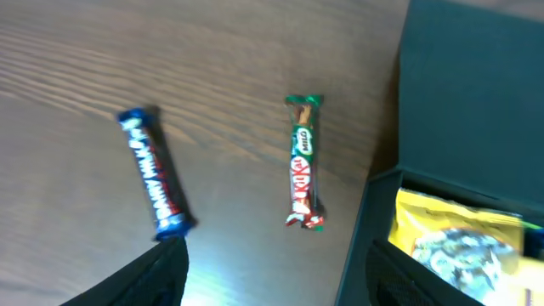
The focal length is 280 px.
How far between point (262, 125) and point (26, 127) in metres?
0.272

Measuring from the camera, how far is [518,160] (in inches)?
8.97

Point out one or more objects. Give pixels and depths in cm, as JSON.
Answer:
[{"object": "red-and-green foil snack bar", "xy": [303, 161], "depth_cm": 26.8}, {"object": "dark teal-green matte box", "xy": [476, 85], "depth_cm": 28.7}]

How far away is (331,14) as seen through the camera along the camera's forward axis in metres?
0.331

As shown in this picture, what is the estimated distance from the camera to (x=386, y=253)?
80 mm

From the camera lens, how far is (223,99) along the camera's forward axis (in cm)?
31.3

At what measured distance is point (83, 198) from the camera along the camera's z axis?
11.62 inches

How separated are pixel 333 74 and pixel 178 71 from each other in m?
0.179

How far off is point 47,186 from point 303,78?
1.008 feet

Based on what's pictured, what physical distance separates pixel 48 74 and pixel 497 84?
512 mm

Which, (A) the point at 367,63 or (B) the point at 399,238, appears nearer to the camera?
(B) the point at 399,238

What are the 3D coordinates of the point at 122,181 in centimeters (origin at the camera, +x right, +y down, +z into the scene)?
(-16.4, 3.1, 29.7)

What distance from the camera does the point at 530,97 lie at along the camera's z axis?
28.5 centimetres

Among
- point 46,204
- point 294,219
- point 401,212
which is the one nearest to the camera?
point 401,212

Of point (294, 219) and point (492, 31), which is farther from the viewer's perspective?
point (492, 31)

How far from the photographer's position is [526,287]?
19.6cm

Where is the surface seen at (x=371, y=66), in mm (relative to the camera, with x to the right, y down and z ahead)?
(112, -99, 316)

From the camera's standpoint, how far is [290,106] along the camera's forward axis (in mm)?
291
